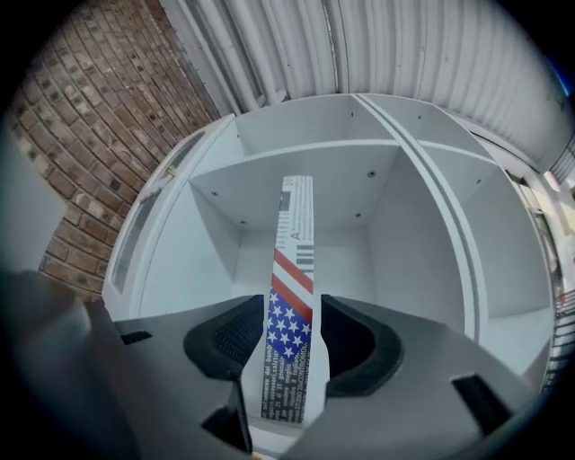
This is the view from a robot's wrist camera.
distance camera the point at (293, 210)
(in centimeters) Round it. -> 13
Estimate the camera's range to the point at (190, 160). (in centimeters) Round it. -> 25
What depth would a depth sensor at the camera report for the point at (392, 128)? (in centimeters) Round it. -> 17
